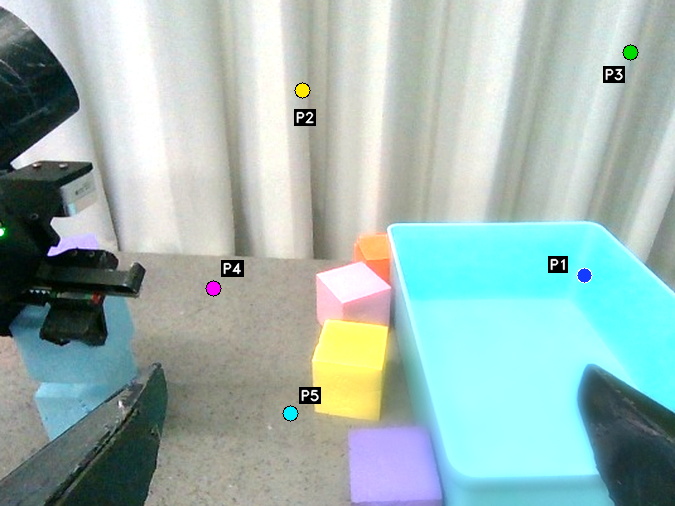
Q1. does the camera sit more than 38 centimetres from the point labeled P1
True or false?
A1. true

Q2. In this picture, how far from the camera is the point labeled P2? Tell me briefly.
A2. Roughly 60.5 centimetres from the viewpoint.

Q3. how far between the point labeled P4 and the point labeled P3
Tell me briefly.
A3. About 55.2 centimetres apart.

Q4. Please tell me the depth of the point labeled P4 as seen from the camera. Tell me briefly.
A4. Approximately 63.2 centimetres.

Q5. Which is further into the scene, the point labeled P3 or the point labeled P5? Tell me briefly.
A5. The point labeled P3.

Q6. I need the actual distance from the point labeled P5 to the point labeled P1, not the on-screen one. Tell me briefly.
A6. About 37.8 centimetres.

